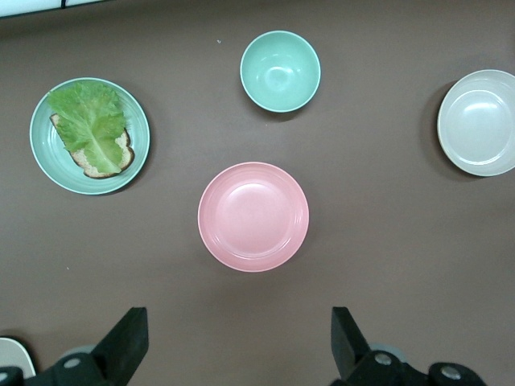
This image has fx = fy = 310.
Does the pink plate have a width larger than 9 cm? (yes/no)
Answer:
yes
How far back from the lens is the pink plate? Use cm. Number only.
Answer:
57.1
